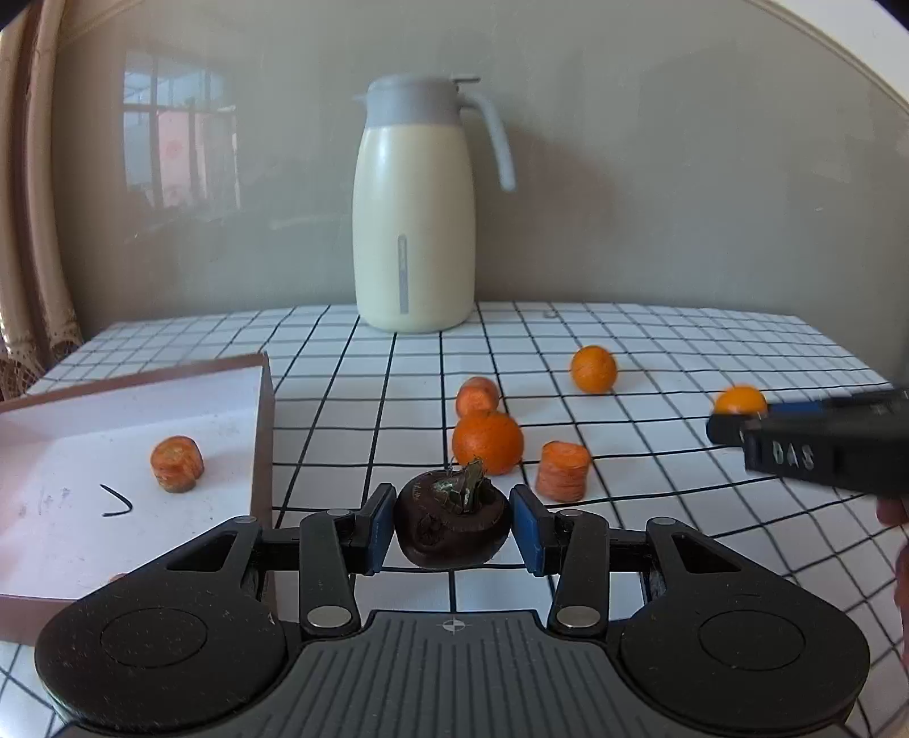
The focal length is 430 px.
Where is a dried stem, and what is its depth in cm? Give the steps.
Position in the image: (467, 490)
Edges: (442, 503), (482, 480)
Size in the image = √((482 - 442)² + (503 - 480)²) = 46 px
Actual size ≈ 1.5 cm
Distance from the camera = focal length · actual size / size in the image = 430 · 1.5 / 46 = 14.0 cm
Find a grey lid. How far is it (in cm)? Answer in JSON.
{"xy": [413, 104], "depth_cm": 34.1}
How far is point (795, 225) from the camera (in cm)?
50.6
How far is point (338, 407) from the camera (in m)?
0.325
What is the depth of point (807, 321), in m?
0.590
